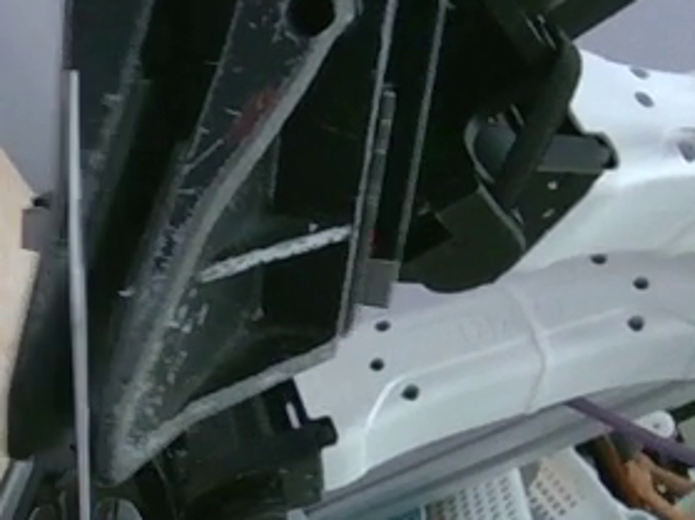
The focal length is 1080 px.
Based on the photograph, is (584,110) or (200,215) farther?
(584,110)

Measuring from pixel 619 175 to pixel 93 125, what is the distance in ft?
0.78

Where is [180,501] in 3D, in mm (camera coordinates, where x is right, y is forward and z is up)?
(-74, 476, -108)

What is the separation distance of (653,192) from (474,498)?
1.910 feet

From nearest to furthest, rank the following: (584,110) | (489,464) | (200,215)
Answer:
(200,215) < (584,110) < (489,464)

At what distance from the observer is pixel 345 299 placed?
21.1 centimetres

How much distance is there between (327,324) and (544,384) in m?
0.31

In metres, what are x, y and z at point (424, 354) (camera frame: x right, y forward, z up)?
(0.032, 0.499, -0.043)

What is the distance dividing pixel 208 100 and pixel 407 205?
0.215ft

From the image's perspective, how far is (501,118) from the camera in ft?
1.11

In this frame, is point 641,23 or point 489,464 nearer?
point 641,23

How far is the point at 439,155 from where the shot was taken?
0.32 meters

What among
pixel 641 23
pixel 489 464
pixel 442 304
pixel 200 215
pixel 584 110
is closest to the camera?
pixel 200 215

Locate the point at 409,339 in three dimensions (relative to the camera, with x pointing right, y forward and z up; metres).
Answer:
(0.026, 0.502, -0.036)

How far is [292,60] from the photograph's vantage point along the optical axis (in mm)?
176

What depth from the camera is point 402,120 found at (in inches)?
8.70

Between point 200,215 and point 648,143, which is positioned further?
point 648,143

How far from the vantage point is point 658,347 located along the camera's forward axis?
50.6 cm

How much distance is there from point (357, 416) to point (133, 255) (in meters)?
0.33

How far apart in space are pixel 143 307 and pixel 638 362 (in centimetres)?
39.0

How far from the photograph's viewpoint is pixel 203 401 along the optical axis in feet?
0.58

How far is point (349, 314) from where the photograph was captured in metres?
0.22

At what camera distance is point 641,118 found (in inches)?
15.37
